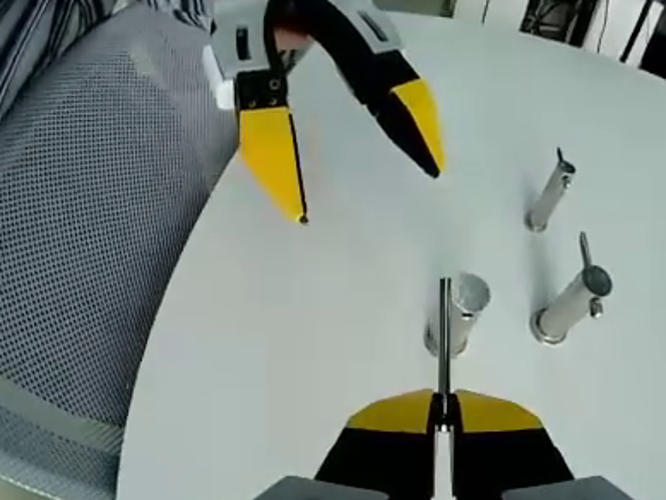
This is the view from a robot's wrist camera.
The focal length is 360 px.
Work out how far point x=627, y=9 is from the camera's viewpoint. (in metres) 1.107 metres.
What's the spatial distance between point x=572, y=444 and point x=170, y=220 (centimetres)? 33.8 centimetres.
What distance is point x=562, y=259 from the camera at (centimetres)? 22.7 centimetres.
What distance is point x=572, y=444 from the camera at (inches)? 6.2 inches.
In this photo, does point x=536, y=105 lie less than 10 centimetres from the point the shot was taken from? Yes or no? No.
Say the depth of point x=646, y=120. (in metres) 0.327 metres.
